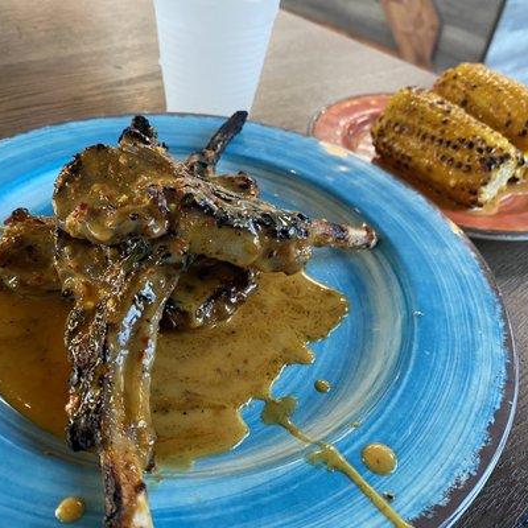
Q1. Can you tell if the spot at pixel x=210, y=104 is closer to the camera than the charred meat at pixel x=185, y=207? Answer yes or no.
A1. No

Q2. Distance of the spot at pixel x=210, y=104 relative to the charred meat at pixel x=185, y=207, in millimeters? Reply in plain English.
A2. The distance is about 188mm.

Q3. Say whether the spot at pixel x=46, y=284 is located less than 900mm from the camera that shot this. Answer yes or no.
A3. Yes

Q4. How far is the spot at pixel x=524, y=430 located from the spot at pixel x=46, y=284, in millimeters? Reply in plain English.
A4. approx 206mm

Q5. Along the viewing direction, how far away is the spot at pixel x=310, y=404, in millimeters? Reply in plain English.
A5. It's 378mm away.

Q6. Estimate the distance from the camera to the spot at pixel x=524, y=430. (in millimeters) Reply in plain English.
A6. Approximately 386mm.

